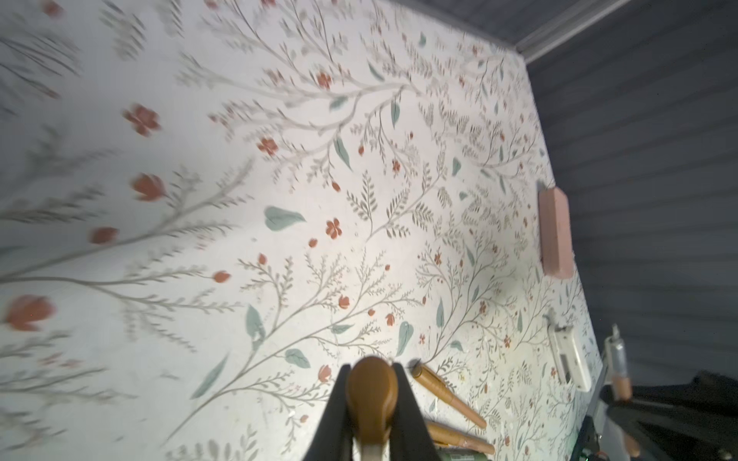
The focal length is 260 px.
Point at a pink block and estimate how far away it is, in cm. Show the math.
Location: (557, 253)
Edges: (551, 189), (559, 278)
Apparent size = √((559 − 551)² + (278 − 189)²) = 89 px
Real size ≈ 16.1 cm
Depth = focal length × real size ÷ apparent size = 260 × 16.1 ÷ 89 = 47.0 cm
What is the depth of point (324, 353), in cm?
20.4
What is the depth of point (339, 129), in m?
0.24
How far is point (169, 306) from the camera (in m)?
0.15
